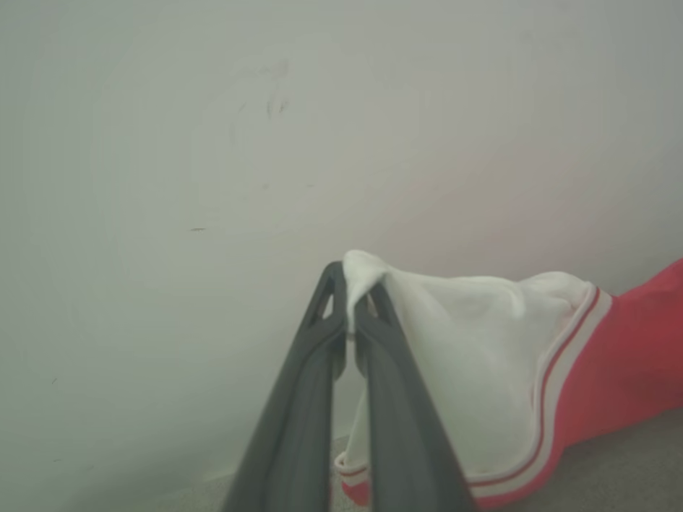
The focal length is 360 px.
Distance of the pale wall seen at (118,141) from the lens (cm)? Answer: 32.7 cm.
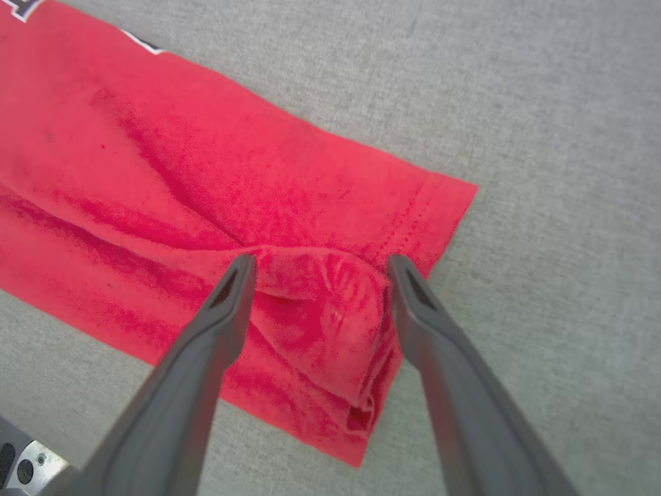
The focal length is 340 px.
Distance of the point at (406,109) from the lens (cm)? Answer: 14.3 cm.
